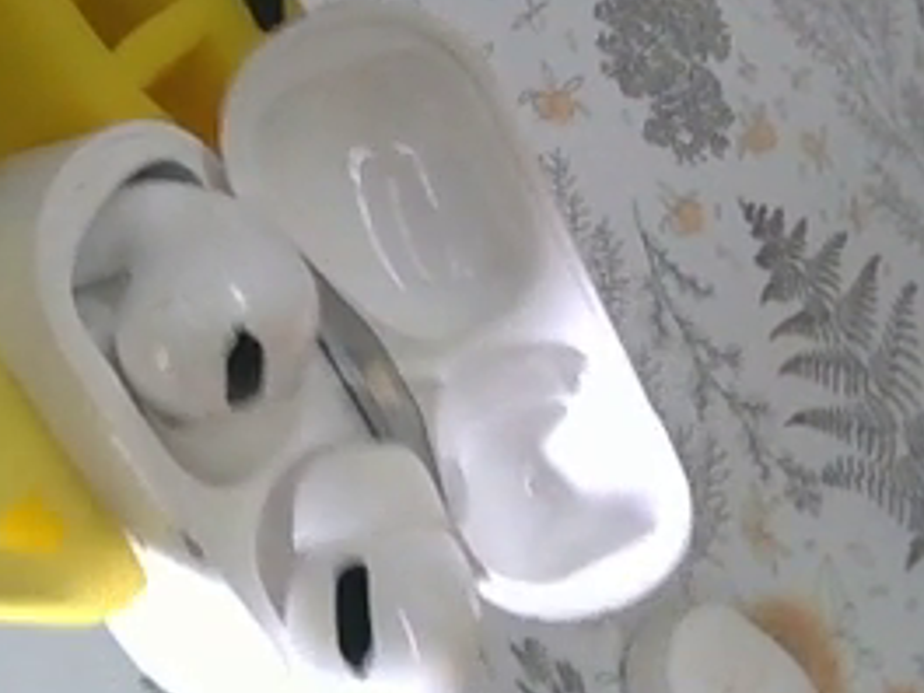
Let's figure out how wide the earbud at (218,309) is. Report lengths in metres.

0.014 metres

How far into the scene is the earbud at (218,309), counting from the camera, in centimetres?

9.7 centimetres

